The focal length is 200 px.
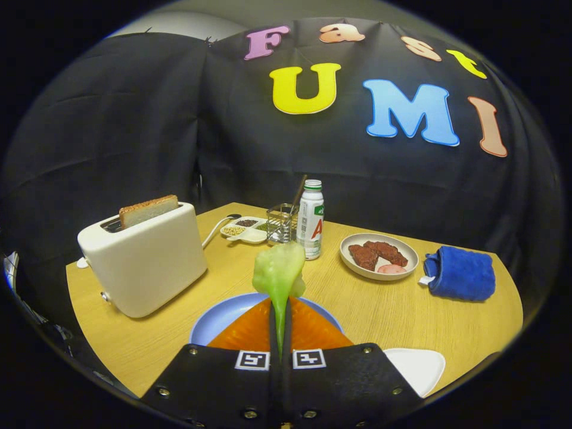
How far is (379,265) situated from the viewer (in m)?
0.402

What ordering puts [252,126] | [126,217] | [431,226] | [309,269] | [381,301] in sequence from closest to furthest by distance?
1. [126,217]
2. [381,301]
3. [309,269]
4. [431,226]
5. [252,126]

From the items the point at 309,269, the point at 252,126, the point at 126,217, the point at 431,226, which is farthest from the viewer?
the point at 252,126

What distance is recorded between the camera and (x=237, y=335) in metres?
0.081

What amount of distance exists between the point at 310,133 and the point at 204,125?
59.5 cm

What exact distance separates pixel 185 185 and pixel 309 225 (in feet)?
2.608

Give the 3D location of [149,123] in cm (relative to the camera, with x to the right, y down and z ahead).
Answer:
(-61.2, -49.1, 63.2)

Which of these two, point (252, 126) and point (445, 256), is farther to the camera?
point (252, 126)

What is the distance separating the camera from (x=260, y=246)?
511 mm

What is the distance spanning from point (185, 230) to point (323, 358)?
0.315 m

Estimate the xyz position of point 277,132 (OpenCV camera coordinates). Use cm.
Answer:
(-3.0, -38.5, 73.5)

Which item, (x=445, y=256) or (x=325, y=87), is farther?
(x=325, y=87)

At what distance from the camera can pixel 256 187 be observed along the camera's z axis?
0.851 metres

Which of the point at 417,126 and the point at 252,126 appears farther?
the point at 252,126

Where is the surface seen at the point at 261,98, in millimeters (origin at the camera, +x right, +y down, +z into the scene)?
(-103, -593, 714)

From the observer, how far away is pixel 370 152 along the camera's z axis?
0.612 meters

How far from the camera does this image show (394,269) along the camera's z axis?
0.372 m

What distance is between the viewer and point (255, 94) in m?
0.717

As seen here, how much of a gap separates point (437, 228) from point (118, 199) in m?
1.288

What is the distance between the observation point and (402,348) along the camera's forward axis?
0.180m

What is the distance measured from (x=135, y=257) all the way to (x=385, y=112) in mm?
821

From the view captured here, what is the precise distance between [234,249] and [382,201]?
1.721ft

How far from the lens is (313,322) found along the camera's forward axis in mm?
97
